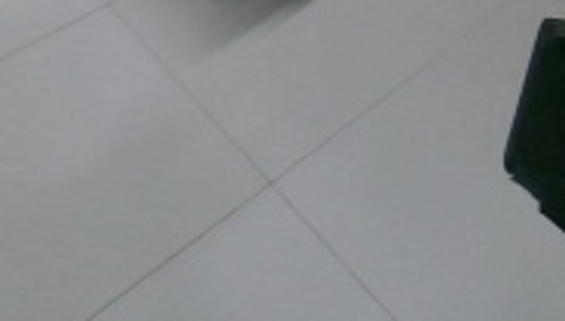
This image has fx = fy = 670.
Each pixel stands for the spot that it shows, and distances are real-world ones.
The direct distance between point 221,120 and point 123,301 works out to 7.3cm.
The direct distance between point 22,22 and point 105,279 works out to 10.2cm.
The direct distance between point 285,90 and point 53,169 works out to 9.1cm.
